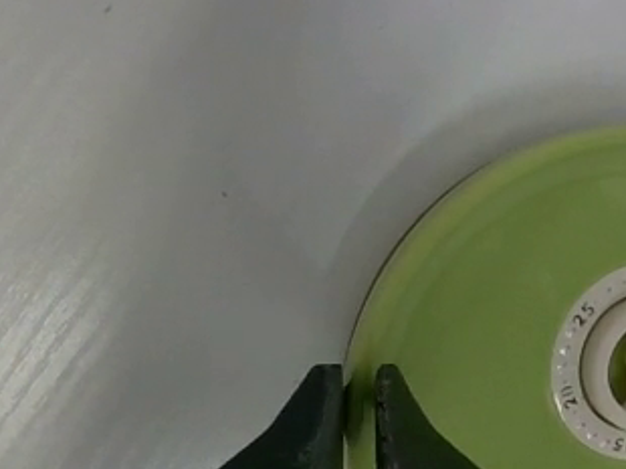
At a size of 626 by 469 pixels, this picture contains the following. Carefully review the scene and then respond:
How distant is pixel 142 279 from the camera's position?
14.7cm

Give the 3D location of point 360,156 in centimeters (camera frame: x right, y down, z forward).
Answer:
(0.9, -1.5, 15.0)

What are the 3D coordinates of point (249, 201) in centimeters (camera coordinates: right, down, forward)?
(-1.2, -0.6, 14.8)

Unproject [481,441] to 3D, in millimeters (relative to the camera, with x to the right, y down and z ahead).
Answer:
(33, 41, 151)

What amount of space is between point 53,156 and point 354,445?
0.076 meters

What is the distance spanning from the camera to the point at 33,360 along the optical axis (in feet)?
0.478

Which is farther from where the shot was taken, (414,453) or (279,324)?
(279,324)

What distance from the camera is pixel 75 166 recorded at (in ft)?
0.470

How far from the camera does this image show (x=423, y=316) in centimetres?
14.7

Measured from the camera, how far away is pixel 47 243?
14.4cm

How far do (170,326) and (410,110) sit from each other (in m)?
0.061

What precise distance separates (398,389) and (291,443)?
3.0 centimetres

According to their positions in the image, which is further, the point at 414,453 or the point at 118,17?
the point at 118,17

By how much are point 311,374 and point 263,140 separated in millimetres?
44

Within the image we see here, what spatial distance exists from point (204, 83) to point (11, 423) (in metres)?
0.072

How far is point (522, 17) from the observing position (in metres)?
0.152

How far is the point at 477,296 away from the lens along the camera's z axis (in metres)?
0.148

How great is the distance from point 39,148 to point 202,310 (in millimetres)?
41

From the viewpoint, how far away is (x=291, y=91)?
0.483ft

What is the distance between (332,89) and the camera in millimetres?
148
